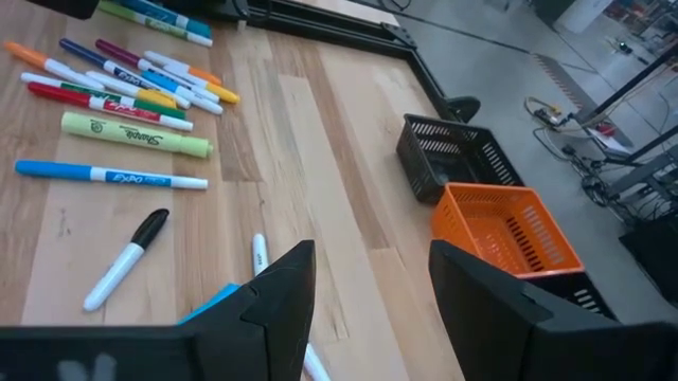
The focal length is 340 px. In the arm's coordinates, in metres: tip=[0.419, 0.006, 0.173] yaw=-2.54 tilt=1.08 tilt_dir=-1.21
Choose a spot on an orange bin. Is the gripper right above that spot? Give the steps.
Orange bin: pixel (493, 218)
Spot straight below the gripper: (248, 369)
Offset right in the image ≈ 0.289 m
Offset up in the image ≈ 0.202 m
Image right, in the arm's axes = (cos(yaw), sin(yaw)) = (cos(-2.54), sin(-2.54)) = (-0.824, -0.566)
Image up, in the arm's axes = (-sin(yaw), cos(yaw)) = (0.566, -0.824)
Move = offset right * image right + offset up * image up = 0.289 * (-0.824, -0.566) + 0.202 * (0.566, -0.824) = (-0.124, -0.330) m
New position = tip + move = (0.419, 0.006) + (-0.124, -0.330) = (0.295, -0.324) m
Distance to move = sqrt((-0.124)^2 + (-0.330)^2) = 0.353 m
Lined up (within 0.02 m)? 0.353 >= 0.02, so no
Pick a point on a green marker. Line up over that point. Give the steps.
Green marker: pixel (88, 126)
Spot straight below the gripper: (248, 369)
Offset right in the image ≈ -0.170 m
Offset up in the image ≈ 0.174 m
Image right, in the arm's axes = (cos(yaw), sin(yaw)) = (cos(-2.54), sin(-2.54)) = (-0.824, -0.566)
Image up, in the arm's axes = (-sin(yaw), cos(yaw)) = (0.566, -0.824)
Move = offset right * image right + offset up * image up = -0.170 * (-0.824, -0.566) + 0.174 * (0.566, -0.824) = (0.239, -0.047) m
New position = tip + move = (0.419, 0.006) + (0.239, -0.047) = (0.658, -0.041) m
Distance to move = sqrt(0.239^2 + (-0.047)^2) = 0.244 m
Lined up before moving (within 0.02 m)? 0.244 >= 0.02, so no
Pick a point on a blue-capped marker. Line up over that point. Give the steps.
Blue-capped marker: pixel (67, 170)
Spot straight below the gripper: (248, 369)
Offset right in the image ≈ -0.166 m
Offset up in the image ≈ 0.126 m
Image right, in the arm's axes = (cos(yaw), sin(yaw)) = (cos(-2.54), sin(-2.54)) = (-0.824, -0.566)
Image up, in the arm's axes = (-sin(yaw), cos(yaw)) = (0.566, -0.824)
Move = offset right * image right + offset up * image up = -0.166 * (-0.824, -0.566) + 0.126 * (0.566, -0.824) = (0.208, -0.010) m
New position = tip + move = (0.419, 0.006) + (0.208, -0.010) = (0.627, -0.004) m
Distance to move = sqrt(0.208^2 + (-0.010)^2) = 0.208 m
Lined up before moving (within 0.02 m)? 0.208 >= 0.02, so no
